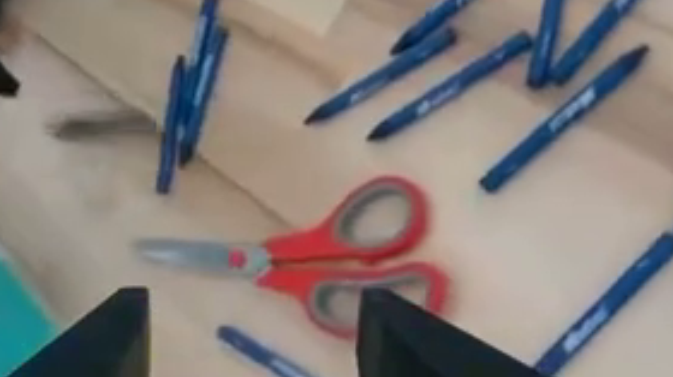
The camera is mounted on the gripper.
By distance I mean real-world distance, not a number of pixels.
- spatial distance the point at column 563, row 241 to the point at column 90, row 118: 30.8 centimetres
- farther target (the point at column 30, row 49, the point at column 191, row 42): the point at column 30, row 49
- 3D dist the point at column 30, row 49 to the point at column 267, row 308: 29.2 centimetres
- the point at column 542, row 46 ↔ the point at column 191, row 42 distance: 21.1 centimetres
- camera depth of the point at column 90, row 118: 50.5 centimetres
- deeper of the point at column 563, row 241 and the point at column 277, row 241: the point at column 277, row 241
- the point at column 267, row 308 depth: 40.9 centimetres
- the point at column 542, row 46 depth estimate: 37.0 centimetres
